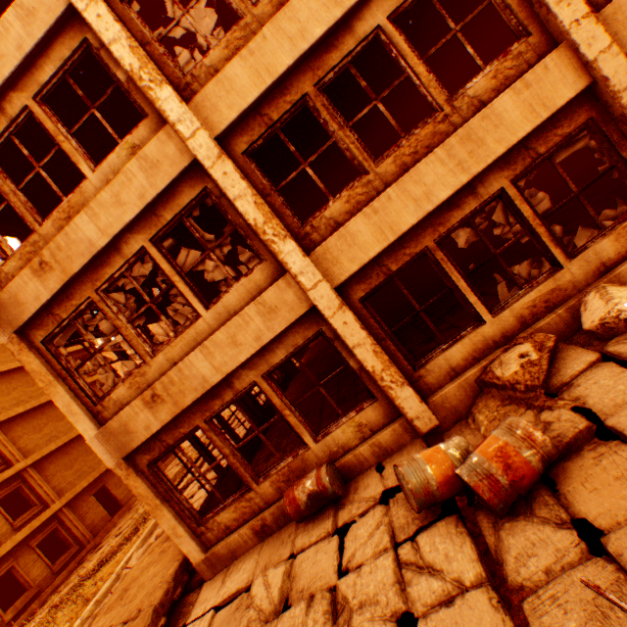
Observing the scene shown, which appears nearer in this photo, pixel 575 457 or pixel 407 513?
pixel 575 457

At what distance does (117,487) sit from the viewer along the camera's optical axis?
22047 millimetres

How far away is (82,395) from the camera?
5.85m

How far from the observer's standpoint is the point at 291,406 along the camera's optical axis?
5559 millimetres

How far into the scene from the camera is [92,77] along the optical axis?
6250mm

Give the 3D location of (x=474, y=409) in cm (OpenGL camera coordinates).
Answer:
(247, -148, -480)

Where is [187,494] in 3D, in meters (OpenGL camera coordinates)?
(-4.84, -6.95, -12.06)

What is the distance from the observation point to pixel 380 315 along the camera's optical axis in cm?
1266

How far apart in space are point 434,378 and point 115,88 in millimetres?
7123

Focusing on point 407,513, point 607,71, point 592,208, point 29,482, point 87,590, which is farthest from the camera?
point 29,482

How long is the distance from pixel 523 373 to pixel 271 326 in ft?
12.4

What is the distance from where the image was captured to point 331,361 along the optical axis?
497 inches

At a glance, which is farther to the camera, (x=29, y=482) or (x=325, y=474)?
(x=29, y=482)

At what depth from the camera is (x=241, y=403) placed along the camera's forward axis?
10531 millimetres

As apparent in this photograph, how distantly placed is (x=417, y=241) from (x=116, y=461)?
21.8 feet

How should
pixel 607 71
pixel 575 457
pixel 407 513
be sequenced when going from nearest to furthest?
pixel 575 457
pixel 407 513
pixel 607 71

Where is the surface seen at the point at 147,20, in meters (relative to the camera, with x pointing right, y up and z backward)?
(-6.32, 11.17, -11.94)

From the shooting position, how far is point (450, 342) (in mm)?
5160

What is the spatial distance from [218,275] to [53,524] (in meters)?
17.9

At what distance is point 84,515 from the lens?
19359 mm

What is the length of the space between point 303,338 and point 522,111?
4.65 m

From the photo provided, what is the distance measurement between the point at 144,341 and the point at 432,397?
512 cm

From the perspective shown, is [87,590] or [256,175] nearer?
[256,175]
